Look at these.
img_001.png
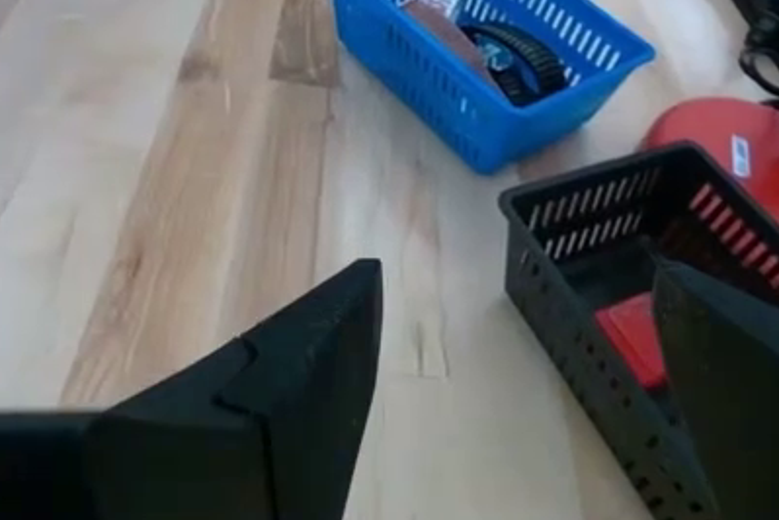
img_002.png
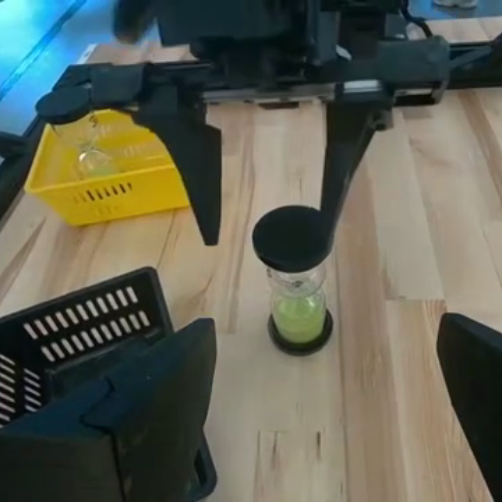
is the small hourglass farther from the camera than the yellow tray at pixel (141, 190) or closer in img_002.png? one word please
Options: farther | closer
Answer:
closer
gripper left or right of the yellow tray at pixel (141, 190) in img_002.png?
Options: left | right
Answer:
right
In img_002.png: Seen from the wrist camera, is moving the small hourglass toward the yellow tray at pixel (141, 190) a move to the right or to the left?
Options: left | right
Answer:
left
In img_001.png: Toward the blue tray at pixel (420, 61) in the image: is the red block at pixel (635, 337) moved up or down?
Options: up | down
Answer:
up
